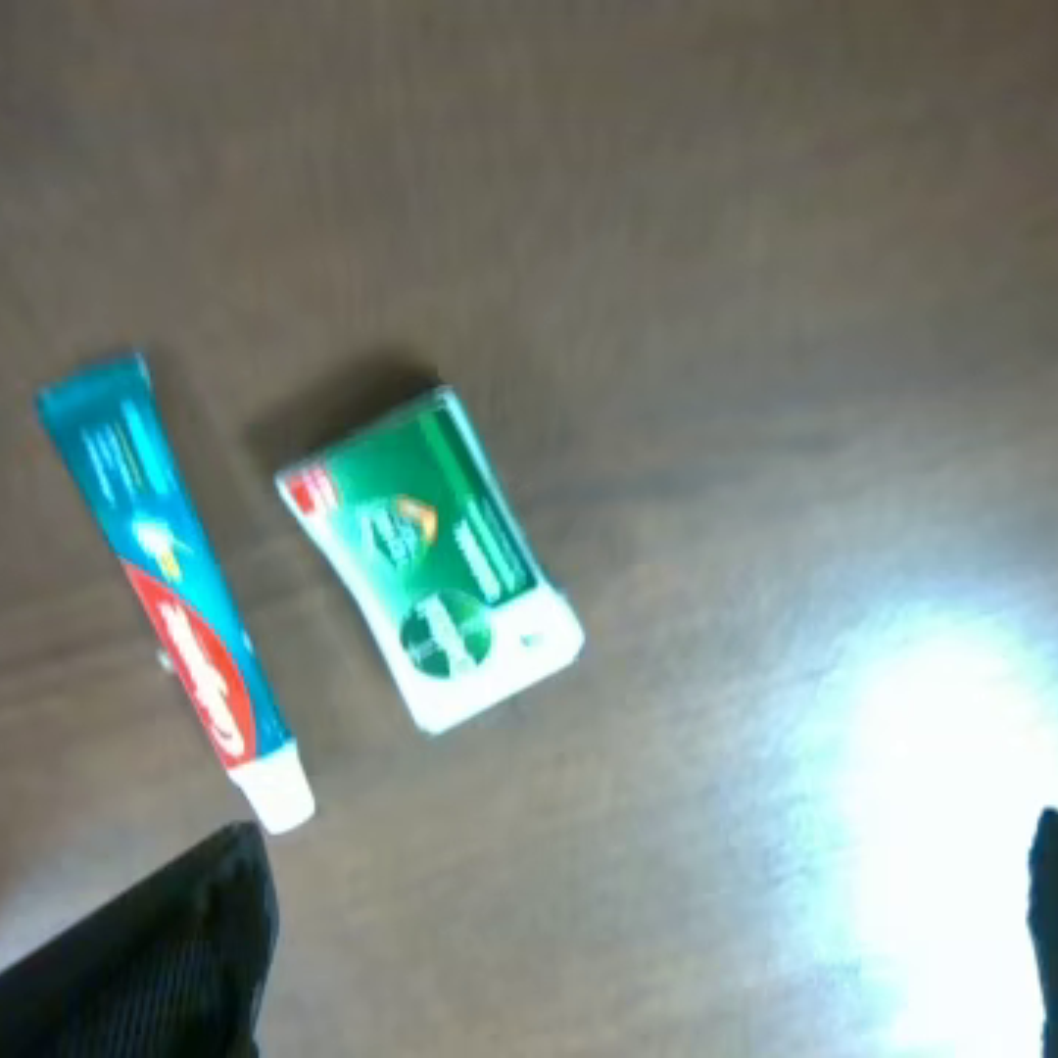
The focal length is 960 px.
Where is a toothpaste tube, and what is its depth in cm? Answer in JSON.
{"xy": [101, 407], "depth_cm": 27.0}
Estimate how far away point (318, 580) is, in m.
0.296
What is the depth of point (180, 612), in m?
0.274
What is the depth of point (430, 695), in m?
0.279
